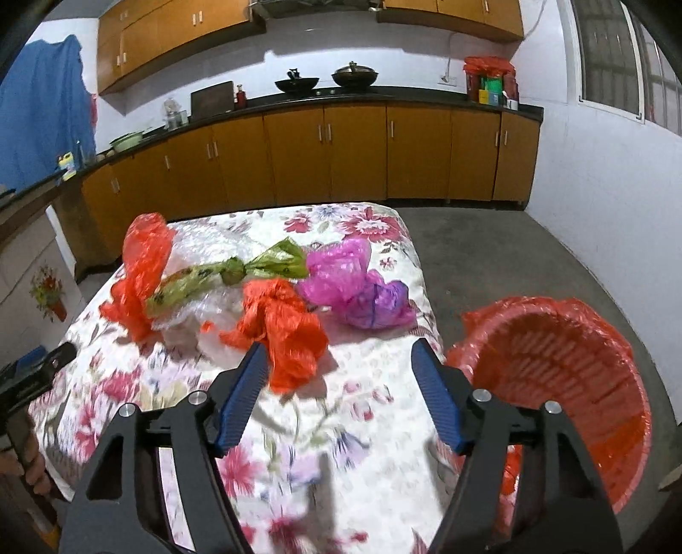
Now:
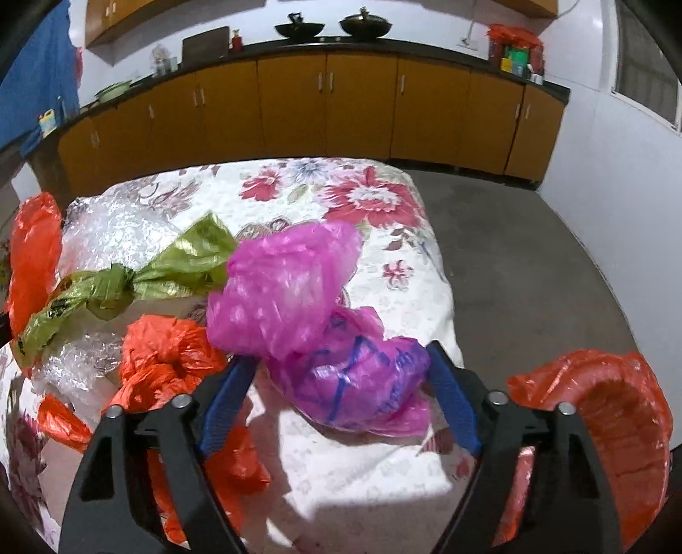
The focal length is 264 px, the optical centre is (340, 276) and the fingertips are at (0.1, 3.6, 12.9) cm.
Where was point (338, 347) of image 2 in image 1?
[367, 290]
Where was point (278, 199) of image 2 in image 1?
[311, 231]
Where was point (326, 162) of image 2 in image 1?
[339, 206]
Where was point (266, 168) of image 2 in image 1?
[298, 212]
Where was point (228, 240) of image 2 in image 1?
[299, 251]
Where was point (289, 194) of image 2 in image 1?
[318, 228]
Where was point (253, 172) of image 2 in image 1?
[289, 215]
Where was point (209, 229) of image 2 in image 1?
[288, 245]
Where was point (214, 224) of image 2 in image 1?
[290, 243]
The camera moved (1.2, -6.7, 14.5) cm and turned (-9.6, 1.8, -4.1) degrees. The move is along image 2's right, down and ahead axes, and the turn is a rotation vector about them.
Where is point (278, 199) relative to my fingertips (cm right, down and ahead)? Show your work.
Same point in image 1: (311, 231)
Lens distortion: too large to triangulate
Depth by eye ~ 26.3 cm
Right of the camera ~ -6.6 cm
Down from the camera ~ -8.1 cm
Offset = (right, down, depth) - fingertips = (-6.6, -8.1, 26.3) - (0.1, 3.6, 12.9) = (-6.7, -11.7, 13.4) cm
Between the fingers? no
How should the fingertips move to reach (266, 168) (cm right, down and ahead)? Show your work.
Same point in image 1: (298, 212)
Lens distortion: too large to triangulate
Depth by eye ~ 30.9 cm
Right of the camera ~ -9.5 cm
Down from the camera ~ -13.9 cm
Offset = (right, down, depth) - fingertips = (-9.5, -13.9, 30.9) - (0.1, 3.6, 12.9) = (-9.6, -17.5, 18.0) cm
Between the fingers? no
